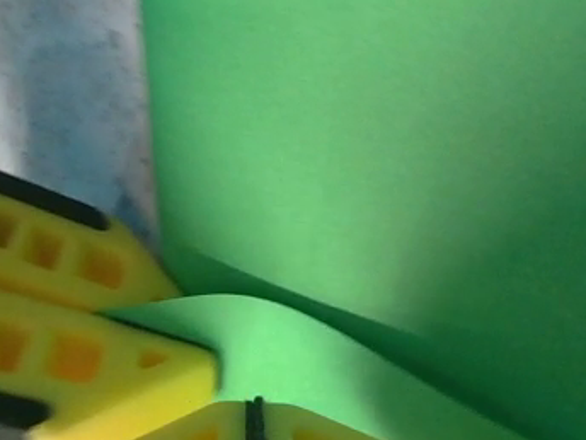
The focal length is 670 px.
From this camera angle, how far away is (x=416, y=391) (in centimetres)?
10.3

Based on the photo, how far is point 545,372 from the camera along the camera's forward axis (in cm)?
8.8

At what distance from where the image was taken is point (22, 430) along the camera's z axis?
0.102m

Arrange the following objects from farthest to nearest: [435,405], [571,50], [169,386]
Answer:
[169,386], [435,405], [571,50]

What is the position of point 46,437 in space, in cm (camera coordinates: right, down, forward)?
(-3.9, 3.4, 10.4)

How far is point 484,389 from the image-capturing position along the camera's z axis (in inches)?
3.75

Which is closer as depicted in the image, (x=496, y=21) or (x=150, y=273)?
(x=496, y=21)

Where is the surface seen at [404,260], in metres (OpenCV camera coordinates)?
(0.016, 0.006, 0.101)

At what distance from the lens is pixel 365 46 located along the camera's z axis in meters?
0.098

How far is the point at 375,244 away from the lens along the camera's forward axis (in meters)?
0.104

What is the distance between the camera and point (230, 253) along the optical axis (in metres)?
0.130

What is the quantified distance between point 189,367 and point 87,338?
0.020 m

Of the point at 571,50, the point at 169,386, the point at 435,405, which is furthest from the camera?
the point at 169,386

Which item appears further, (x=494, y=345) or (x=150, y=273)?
(x=150, y=273)

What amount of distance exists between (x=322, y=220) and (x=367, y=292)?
1.4 cm

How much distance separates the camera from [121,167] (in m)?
0.153

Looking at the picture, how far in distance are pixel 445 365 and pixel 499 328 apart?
0.45 inches

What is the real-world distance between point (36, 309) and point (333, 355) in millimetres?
53

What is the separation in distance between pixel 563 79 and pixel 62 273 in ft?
0.307

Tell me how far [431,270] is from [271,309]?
0.035 metres

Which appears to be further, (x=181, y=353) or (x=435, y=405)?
(x=181, y=353)

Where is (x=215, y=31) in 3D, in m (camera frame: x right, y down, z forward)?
(-0.014, -0.035, 0.121)

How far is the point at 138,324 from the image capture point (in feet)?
0.420
